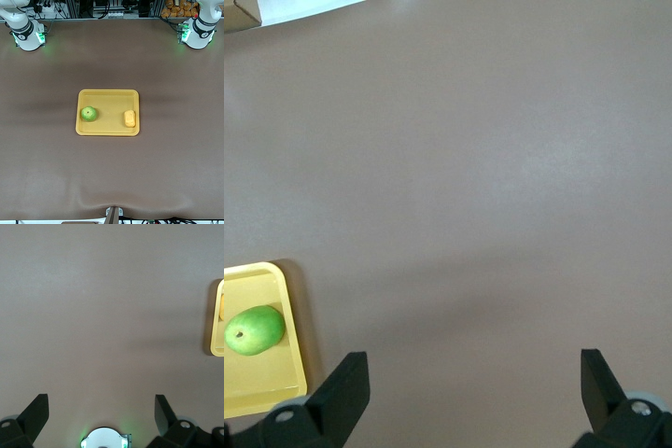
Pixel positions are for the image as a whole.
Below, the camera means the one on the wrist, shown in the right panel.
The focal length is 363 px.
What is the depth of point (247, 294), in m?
0.651
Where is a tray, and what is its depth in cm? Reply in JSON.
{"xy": [246, 383], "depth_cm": 66.1}
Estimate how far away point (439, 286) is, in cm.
64.4
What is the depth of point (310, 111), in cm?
63.4
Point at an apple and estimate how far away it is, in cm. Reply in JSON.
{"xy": [253, 329], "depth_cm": 58.5}
